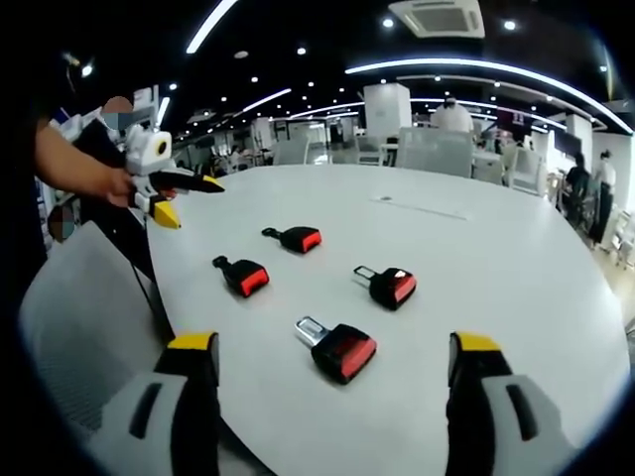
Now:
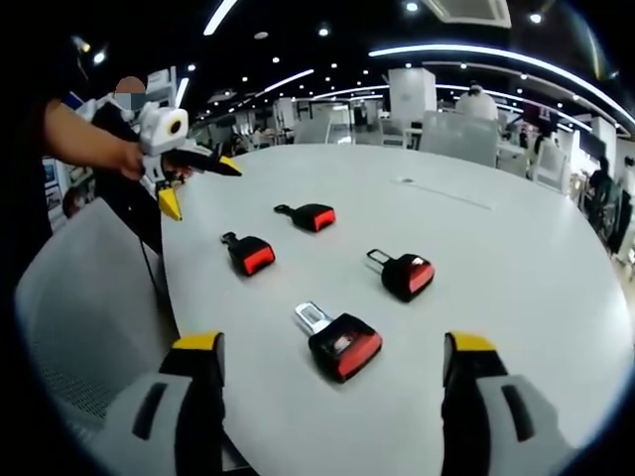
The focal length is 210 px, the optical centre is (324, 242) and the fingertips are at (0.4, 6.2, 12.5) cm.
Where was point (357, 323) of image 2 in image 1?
[353, 331]
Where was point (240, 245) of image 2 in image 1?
[234, 268]
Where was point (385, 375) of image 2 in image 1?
[381, 377]
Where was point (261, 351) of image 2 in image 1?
[266, 364]
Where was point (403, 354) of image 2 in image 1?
[396, 357]
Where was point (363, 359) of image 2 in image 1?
[361, 362]
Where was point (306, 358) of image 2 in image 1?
[309, 366]
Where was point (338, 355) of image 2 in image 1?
[340, 360]
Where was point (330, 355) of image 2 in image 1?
[333, 361]
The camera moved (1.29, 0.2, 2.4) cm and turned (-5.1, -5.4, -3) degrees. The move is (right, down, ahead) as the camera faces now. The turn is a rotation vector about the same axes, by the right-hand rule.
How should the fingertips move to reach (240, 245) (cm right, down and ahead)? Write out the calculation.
Match in image 1: (234, 268)
Lens distortion: too large to triangulate
Depth by eye ≈ 28.7 cm
Right of the camera ≈ -12.2 cm
Down from the camera ≈ 0.4 cm
Offset = (right, down, depth) - fingertips = (-12.2, 0.4, 28.7) - (0.4, 6.2, 12.5) = (-12.6, -5.8, 16.2) cm
Between the fingers? no
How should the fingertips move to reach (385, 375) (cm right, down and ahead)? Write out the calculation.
Match in image 1: (381, 377)
Lens distortion: too large to triangulate
Depth by eye ≈ 14.5 cm
Right of the camera ≈ 5.1 cm
Down from the camera ≈ 11.2 cm
Offset = (right, down, depth) - fingertips = (5.1, 11.2, 14.5) - (0.4, 6.2, 12.5) = (4.7, 5.0, 2.0) cm
Between the fingers? no
